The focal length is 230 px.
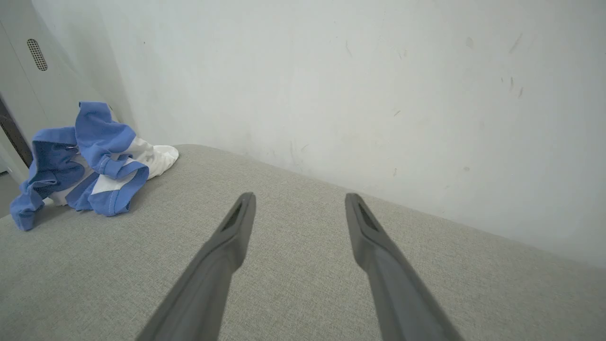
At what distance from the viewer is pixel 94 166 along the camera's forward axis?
1.050ft

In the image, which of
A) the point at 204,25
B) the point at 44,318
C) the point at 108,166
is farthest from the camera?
the point at 204,25

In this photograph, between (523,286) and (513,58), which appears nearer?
(523,286)

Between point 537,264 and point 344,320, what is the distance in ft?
0.97

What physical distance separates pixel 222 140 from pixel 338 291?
621 millimetres

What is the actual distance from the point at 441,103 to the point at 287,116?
0.34 meters

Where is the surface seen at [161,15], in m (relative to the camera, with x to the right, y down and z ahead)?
(-0.388, -0.433, 0.631)

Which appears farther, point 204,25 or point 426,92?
point 204,25

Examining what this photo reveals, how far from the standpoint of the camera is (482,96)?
1.257 feet

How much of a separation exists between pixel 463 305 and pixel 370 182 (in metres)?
0.34

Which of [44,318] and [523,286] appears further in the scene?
[523,286]

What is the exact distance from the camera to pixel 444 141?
443 mm

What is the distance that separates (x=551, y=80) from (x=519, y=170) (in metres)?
0.16

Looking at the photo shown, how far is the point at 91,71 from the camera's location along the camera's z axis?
3.058 feet

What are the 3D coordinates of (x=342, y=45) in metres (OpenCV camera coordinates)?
(0.081, -0.245, 0.452)

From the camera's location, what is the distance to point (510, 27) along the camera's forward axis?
0.33 m

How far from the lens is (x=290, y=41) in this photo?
0.50 metres

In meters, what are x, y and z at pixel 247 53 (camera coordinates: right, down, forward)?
(-0.129, -0.283, 0.561)

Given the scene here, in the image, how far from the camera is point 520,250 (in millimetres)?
329

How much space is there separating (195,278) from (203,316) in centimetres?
1.1

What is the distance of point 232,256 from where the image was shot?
8.3 cm

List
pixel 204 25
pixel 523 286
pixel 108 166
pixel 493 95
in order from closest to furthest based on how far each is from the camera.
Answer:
pixel 523 286, pixel 108 166, pixel 493 95, pixel 204 25

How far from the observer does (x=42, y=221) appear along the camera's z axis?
322 mm
